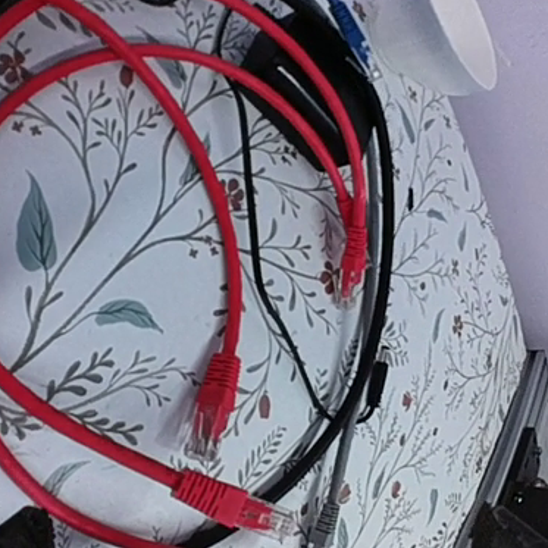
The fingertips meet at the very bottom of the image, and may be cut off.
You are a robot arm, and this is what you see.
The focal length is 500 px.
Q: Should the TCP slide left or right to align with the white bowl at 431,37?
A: right
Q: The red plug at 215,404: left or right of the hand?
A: left
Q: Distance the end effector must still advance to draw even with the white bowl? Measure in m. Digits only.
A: 0.253
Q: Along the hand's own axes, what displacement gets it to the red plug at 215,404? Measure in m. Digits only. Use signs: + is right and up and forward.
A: -0.018, -0.034, 0.088
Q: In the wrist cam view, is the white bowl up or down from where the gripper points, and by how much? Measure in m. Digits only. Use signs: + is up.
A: 0.111
